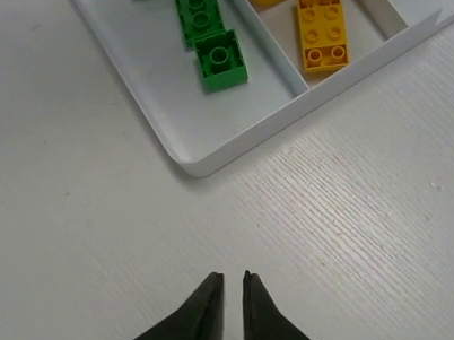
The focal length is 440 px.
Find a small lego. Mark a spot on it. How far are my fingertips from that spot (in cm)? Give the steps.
Where the fingertips would meet: pixel (233, 284), depth ~ 14.9 cm
Small lego: pixel (321, 16), depth ~ 31.4 cm
Forward = object depth - fingertip depth = 31.4 - 14.9 = 16.5 cm
Right of the fingertips ~ 5.6 cm
Down from the fingertips ~ -17.2 cm
Total distance = sqrt(forward**2 + right**2 + down**2) = sqrt(16.5**2 + 5.6**2 + (-17.2)**2) = 24.5 cm
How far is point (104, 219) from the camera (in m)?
0.330
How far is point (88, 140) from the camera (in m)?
0.340
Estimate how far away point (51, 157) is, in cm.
34.1
